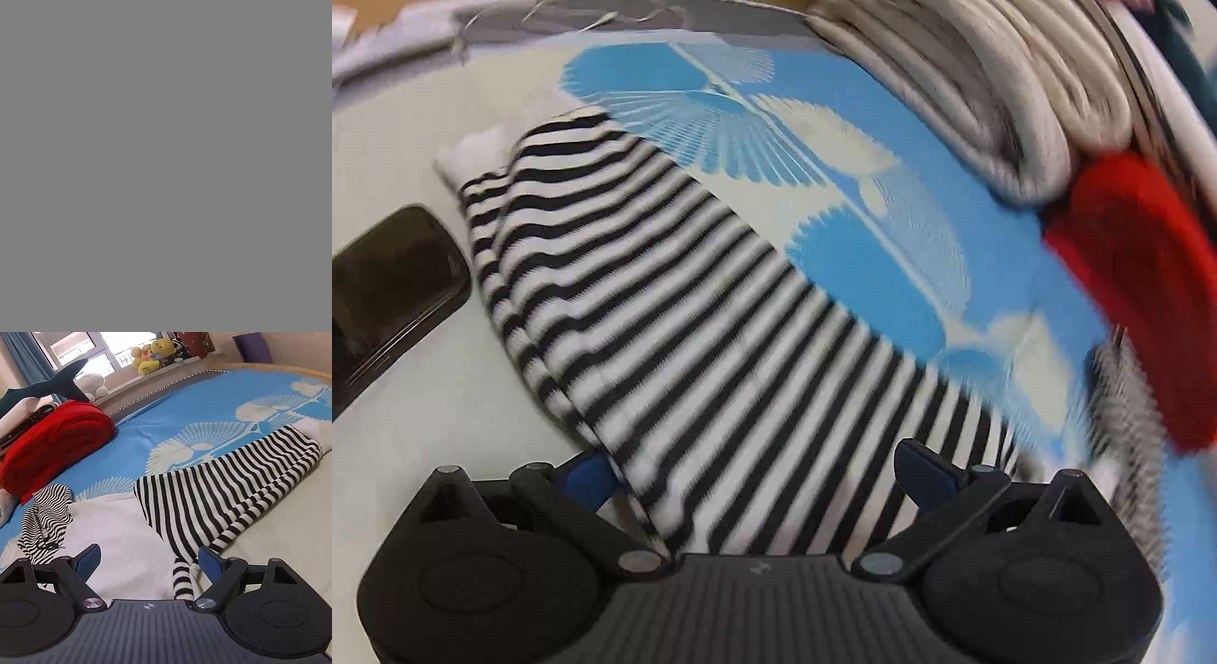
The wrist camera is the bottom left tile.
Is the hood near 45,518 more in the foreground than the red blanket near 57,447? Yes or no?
yes

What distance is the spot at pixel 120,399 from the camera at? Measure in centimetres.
It's about 112.7 centimetres away.

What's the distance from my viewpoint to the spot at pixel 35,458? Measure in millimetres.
649 millimetres.

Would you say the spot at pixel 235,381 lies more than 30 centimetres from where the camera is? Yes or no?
yes

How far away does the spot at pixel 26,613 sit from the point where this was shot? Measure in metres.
Its depth is about 0.040 metres.

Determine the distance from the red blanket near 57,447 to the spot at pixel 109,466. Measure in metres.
I'd say 0.293 metres.

